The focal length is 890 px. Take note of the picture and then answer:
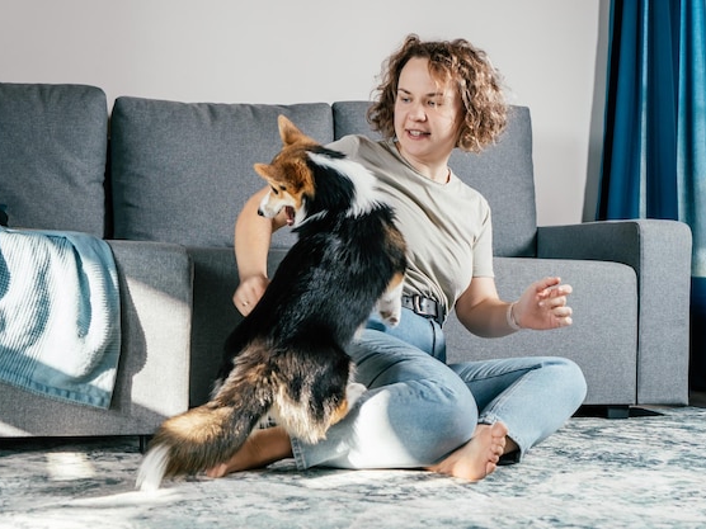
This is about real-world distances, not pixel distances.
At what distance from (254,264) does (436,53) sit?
0.60m

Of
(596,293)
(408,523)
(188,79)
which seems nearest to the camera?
(408,523)

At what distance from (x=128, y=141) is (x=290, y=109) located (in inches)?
22.0

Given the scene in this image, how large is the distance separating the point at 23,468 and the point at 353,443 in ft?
2.05

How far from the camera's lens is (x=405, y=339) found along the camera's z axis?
5.65ft

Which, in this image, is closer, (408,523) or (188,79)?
(408,523)

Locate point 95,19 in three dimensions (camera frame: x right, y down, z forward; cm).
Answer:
(-91, -87, 318)

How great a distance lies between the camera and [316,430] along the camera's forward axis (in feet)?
4.87

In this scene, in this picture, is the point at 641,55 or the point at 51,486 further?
the point at 641,55

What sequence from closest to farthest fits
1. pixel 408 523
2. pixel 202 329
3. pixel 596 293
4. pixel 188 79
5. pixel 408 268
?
pixel 408 523 < pixel 408 268 < pixel 202 329 < pixel 596 293 < pixel 188 79

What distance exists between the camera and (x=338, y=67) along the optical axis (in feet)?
11.3

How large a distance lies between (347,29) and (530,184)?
92cm

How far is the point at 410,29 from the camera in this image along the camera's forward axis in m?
3.50

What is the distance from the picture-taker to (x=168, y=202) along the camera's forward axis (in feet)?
9.34

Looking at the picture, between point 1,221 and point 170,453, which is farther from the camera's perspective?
point 1,221

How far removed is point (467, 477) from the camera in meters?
1.58

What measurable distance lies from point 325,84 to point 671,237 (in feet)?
4.71

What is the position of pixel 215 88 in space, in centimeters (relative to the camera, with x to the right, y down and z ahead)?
(-51, -65, 331)

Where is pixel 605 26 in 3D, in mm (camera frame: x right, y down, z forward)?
(1058, -1002, 3733)

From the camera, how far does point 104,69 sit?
10.5ft

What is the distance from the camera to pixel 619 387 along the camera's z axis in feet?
8.41

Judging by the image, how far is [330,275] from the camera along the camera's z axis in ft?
4.89

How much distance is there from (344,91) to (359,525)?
2.39 m
